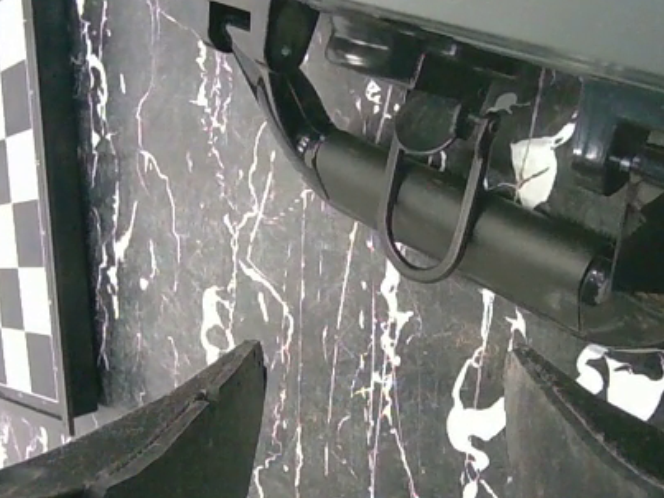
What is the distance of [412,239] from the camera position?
0.169m

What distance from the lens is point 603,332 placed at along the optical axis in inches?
5.36

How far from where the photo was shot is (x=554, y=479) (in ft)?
0.326

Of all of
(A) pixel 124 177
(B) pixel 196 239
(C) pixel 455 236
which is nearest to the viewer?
(C) pixel 455 236

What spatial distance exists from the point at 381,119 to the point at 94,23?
0.201 metres

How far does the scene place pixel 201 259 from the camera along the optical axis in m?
0.280

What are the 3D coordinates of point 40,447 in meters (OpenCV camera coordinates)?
(-0.189, 0.130, 0.431)

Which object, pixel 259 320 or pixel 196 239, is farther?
pixel 196 239

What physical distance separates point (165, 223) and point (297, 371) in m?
0.102

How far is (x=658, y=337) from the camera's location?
0.413 ft

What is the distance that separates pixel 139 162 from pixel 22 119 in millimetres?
88

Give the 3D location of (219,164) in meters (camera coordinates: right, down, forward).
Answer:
(-0.045, -0.034, 0.266)

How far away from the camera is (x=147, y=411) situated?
104 mm

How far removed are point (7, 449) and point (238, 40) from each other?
41.3cm

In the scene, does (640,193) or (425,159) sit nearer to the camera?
(640,193)

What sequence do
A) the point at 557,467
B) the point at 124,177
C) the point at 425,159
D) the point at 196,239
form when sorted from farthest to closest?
the point at 124,177 → the point at 196,239 → the point at 425,159 → the point at 557,467

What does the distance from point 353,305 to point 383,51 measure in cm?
10.8

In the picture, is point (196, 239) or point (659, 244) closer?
point (659, 244)

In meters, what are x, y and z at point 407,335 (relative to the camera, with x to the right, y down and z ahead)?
(0.024, 0.027, 0.200)

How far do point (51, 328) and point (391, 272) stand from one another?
0.221 metres

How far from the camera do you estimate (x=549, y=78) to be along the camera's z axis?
0.528ft

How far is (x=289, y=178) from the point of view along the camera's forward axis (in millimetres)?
236

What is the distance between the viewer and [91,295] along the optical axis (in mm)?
356
